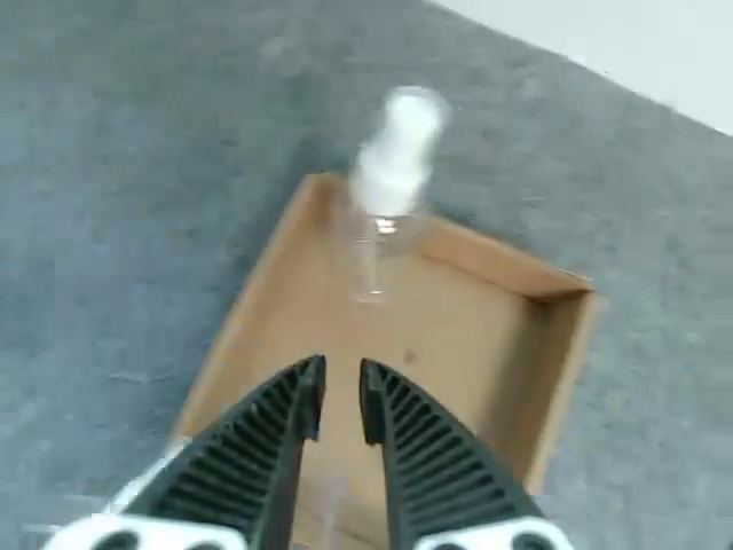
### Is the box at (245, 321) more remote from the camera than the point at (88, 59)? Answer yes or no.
no

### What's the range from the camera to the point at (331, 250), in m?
That's 0.284 metres.

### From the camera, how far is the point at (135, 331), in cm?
Maybe 26.9 centimetres.

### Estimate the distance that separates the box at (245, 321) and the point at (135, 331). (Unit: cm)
Looks like 6.4 centimetres.

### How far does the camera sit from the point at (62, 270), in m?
About 0.276 metres.

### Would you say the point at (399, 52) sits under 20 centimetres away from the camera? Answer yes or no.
no

